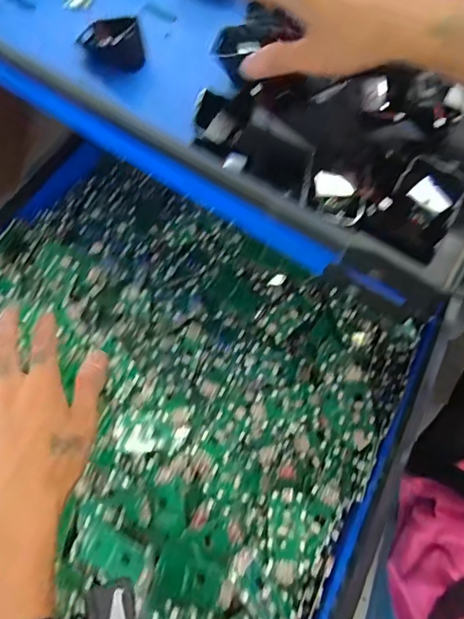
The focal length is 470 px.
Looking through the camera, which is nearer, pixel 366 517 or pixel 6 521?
pixel 6 521

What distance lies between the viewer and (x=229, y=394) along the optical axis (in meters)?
0.475

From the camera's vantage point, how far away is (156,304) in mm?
496

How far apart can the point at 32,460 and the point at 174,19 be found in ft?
1.477

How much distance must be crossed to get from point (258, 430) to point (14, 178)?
80.8 cm

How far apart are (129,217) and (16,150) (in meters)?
0.568

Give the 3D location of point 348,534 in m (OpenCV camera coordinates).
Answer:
(0.099, 0.186, 0.428)

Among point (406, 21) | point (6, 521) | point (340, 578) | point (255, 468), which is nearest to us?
point (406, 21)

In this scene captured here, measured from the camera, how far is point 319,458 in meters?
0.462

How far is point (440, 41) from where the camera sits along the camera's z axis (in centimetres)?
27.1

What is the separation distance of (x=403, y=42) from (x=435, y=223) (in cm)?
13.2

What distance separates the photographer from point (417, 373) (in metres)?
0.442

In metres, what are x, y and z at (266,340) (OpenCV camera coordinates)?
(0.036, 0.028, 0.492)

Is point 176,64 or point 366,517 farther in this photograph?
point 176,64

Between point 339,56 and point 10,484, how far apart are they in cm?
36.6

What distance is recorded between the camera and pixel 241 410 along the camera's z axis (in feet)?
1.524

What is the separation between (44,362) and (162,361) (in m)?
0.122

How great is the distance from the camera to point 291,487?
0.439 m

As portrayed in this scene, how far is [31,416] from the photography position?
0.359 metres

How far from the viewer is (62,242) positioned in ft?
1.637

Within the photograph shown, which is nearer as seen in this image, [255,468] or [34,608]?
[34,608]

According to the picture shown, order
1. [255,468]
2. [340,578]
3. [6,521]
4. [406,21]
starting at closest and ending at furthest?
[406,21]
[6,521]
[340,578]
[255,468]

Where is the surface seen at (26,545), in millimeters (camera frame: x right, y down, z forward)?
(-125, 141, 315)
